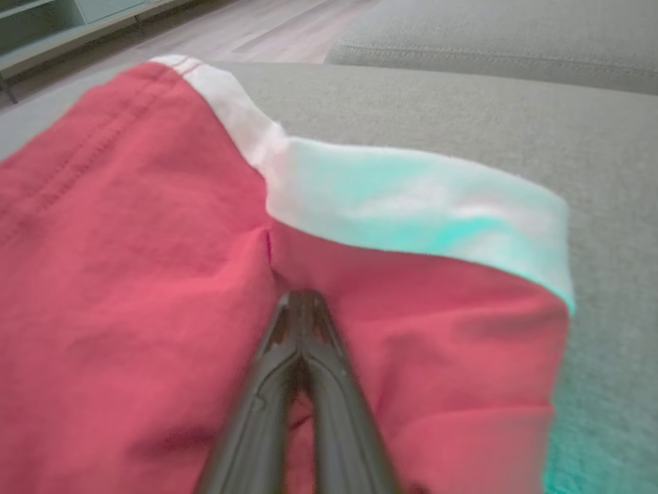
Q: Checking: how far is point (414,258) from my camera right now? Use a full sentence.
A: The distance between the lens and point (414,258) is 3.3 inches.
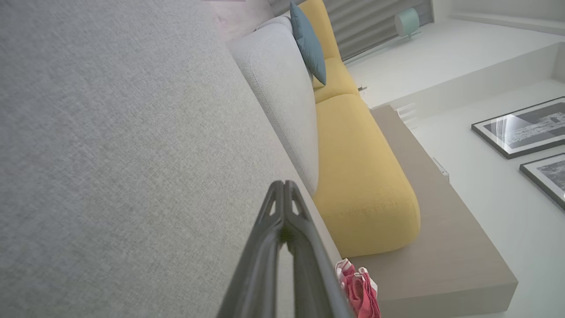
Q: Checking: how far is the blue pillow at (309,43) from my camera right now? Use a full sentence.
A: The distance between the lens and the blue pillow at (309,43) is 61.3 inches.
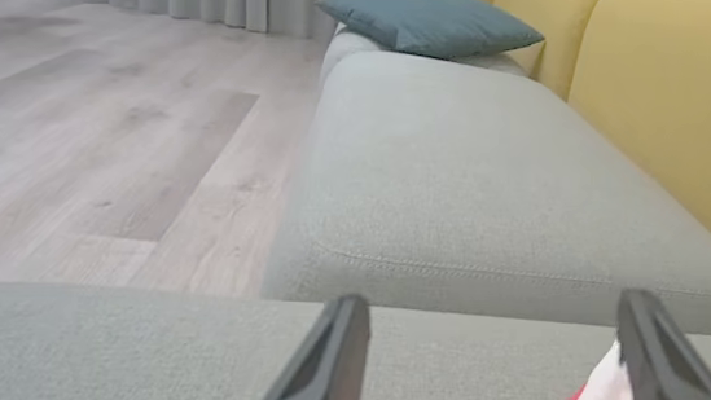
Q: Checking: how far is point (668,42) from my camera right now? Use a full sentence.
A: The distance between the lens and point (668,42) is 43.5 inches.
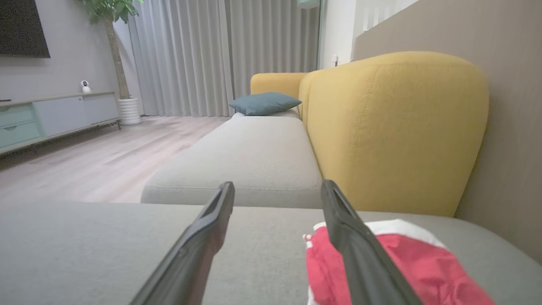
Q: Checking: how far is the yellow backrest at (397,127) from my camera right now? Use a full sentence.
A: The distance between the lens and the yellow backrest at (397,127) is 18.1 inches.
